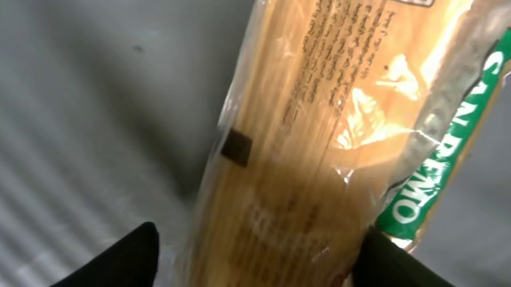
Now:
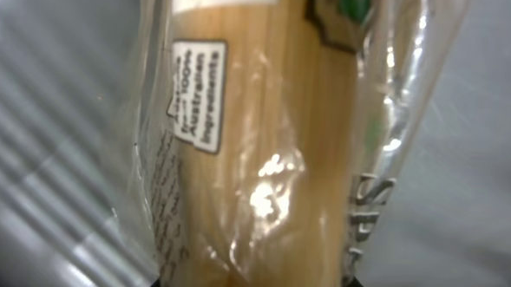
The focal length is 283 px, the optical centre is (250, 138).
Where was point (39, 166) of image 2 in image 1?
out of view
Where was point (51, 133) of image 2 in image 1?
out of view
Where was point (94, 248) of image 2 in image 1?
out of view
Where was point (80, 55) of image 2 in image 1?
[2, 101]
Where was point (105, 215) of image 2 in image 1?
[18, 263]
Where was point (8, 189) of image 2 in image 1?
out of view
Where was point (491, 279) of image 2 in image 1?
out of view
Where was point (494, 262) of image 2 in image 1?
out of view
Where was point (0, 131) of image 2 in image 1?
out of view
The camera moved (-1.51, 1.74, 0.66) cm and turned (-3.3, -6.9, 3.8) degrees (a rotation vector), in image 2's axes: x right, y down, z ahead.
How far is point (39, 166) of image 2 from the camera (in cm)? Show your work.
Same point in image 1: out of view, so can't triangulate
Depth by eye: about 12.2 cm
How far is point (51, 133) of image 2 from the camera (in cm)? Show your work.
Same point in image 1: out of view, so can't triangulate
Depth by eye: about 11.7 cm
